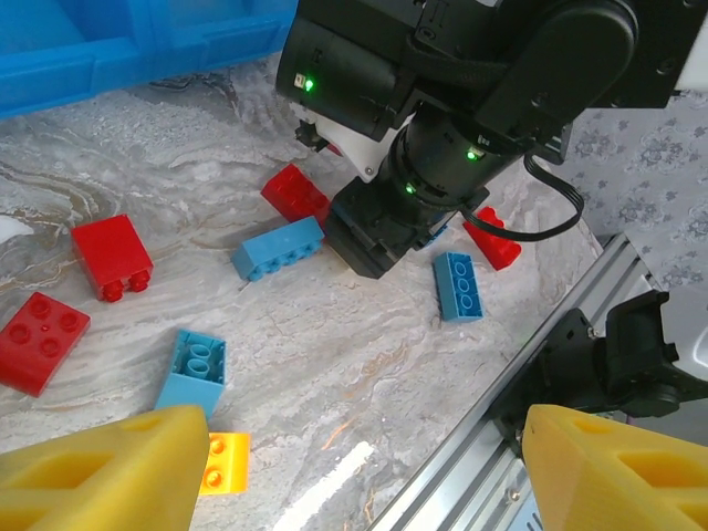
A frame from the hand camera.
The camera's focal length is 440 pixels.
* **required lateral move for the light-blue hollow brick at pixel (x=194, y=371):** Left.
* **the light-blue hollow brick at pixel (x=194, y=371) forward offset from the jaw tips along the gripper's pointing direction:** 13.3 centimetres.
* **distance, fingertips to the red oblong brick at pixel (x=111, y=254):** 22.1 centimetres.
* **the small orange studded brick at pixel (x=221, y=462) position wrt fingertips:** Left: 7.8 centimetres / down: 12.8 centimetres / forward: 9.7 centimetres.
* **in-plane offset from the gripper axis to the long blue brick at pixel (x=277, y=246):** Left: 6.2 centimetres / down: 4.9 centimetres.
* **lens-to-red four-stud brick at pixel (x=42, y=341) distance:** 23.1 centimetres.
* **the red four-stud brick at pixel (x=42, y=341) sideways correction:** Left: 17.4 centimetres.
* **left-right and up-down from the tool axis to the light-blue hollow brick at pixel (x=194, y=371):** Left: 10.0 centimetres / down: 9.4 centimetres.
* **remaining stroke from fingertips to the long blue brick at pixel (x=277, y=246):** 21.6 centimetres.
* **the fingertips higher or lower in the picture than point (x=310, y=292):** Lower.
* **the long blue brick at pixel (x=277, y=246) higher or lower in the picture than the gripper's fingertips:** Higher.
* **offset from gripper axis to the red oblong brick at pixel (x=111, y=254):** Left: 14.9 centimetres / down: 3.1 centimetres.
